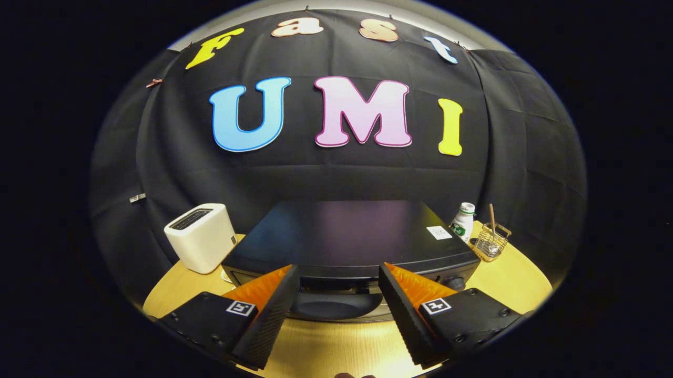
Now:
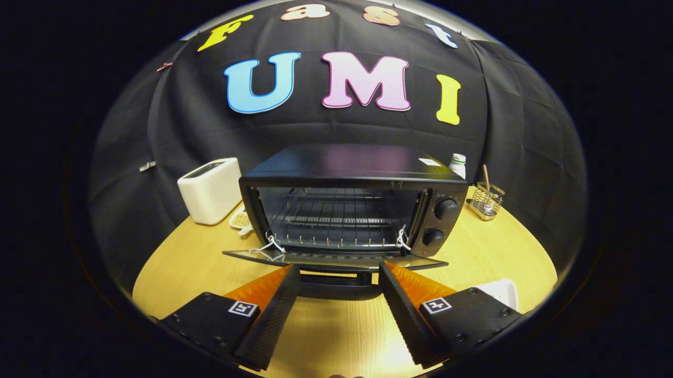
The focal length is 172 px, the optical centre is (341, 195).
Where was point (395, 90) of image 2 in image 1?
[395, 122]
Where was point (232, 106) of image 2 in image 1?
[219, 142]
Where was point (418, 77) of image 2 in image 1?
[419, 104]
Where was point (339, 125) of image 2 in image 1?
[334, 167]
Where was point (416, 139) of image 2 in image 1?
[418, 178]
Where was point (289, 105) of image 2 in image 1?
[280, 143]
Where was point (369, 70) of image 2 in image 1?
[366, 99]
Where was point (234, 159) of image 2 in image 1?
[223, 207]
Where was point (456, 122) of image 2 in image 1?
[458, 152]
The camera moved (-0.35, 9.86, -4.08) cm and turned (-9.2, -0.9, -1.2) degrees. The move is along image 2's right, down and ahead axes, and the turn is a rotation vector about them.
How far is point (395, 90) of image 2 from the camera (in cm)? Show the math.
Match in image 1: (395, 122)
Lens distortion: too large to triangulate
Depth ~ 56.2 cm
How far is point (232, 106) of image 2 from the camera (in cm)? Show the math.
Match in image 1: (219, 142)
Lens distortion: too large to triangulate
Depth ~ 50.5 cm
